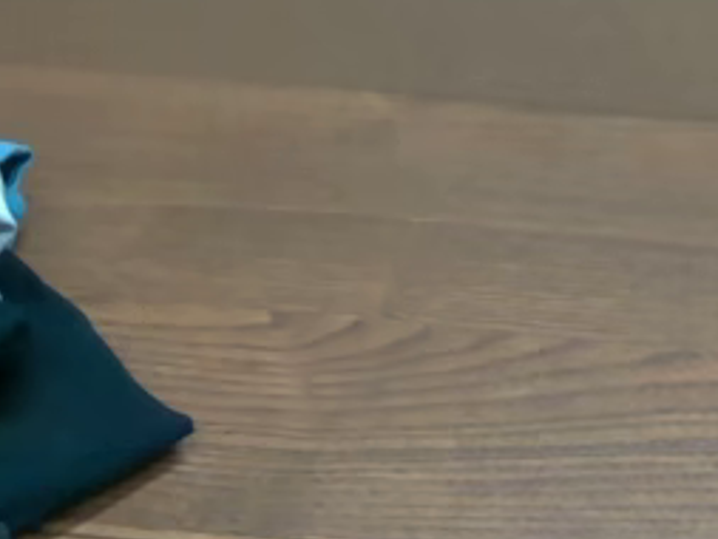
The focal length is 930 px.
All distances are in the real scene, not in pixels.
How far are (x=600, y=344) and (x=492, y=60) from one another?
264mm

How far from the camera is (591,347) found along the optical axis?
39.2 cm

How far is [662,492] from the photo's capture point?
0.324 meters

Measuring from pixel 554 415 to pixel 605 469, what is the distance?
3.1cm

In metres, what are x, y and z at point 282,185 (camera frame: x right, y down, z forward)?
(-0.040, -0.046, 0.505)

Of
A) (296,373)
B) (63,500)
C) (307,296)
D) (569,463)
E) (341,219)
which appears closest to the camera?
(63,500)

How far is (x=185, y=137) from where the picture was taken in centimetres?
55.2

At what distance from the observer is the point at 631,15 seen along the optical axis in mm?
567

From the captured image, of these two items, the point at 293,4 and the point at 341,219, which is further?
the point at 293,4

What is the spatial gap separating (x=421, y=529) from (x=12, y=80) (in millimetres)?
439

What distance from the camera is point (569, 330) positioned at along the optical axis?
40.2 cm

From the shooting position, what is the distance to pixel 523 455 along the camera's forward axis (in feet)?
1.110

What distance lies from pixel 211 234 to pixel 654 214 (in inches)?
9.21

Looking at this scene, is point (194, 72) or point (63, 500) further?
point (194, 72)

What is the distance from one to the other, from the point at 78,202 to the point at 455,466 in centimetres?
25.5

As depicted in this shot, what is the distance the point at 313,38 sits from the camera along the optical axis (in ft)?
1.977

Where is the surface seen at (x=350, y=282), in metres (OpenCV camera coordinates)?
(-0.003, 0.006, 0.431)

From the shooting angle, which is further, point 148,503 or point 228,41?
point 228,41

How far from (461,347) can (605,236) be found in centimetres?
12.6

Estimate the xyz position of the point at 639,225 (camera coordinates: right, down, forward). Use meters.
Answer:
(0.150, -0.023, 0.479)

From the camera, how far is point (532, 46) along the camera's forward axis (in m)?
0.587

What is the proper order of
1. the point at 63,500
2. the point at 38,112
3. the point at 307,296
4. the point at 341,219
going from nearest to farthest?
the point at 63,500 < the point at 307,296 < the point at 341,219 < the point at 38,112

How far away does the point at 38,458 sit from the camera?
301 millimetres
